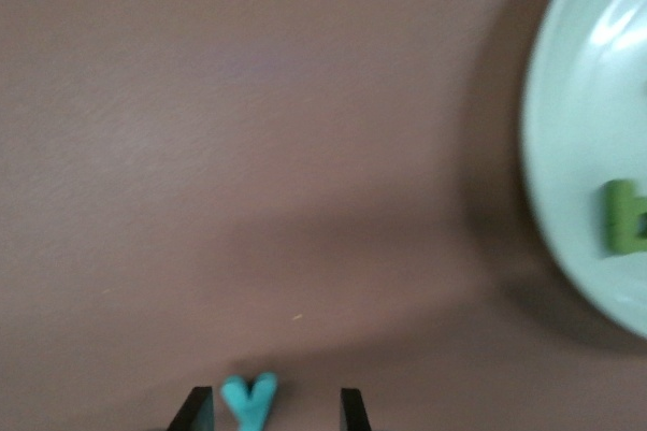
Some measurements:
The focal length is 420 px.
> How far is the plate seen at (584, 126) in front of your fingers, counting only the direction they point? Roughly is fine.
2 centimeters
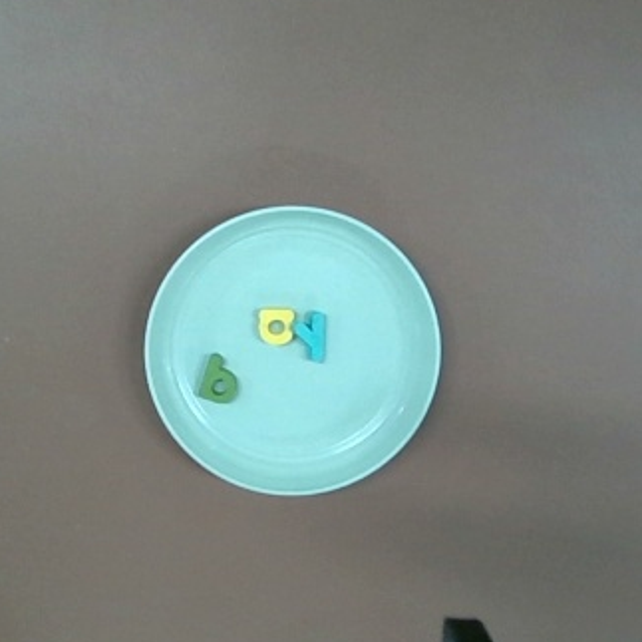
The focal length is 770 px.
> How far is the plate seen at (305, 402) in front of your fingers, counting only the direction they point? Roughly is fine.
38 centimeters
